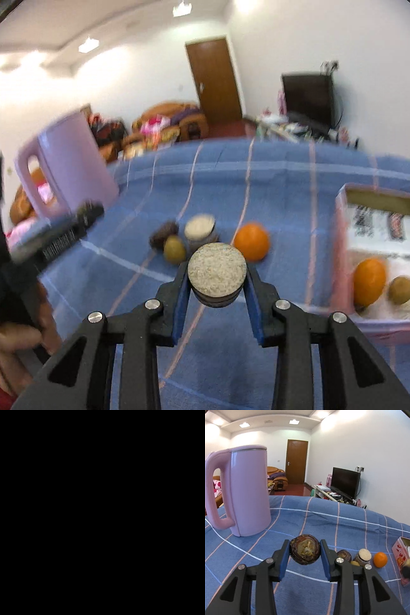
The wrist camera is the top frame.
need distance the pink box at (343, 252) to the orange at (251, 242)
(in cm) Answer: Roughly 8.4 centimeters
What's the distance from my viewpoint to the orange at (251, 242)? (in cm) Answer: Roughly 17.5 centimeters
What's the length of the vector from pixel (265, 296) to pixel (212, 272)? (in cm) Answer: Roughly 3.2 centimeters
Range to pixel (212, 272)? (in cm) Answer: Roughly 10.0 centimeters
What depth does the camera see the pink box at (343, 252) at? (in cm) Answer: Roughly 11.7 centimeters
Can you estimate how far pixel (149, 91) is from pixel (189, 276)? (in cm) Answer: Roughly 436.9 centimeters
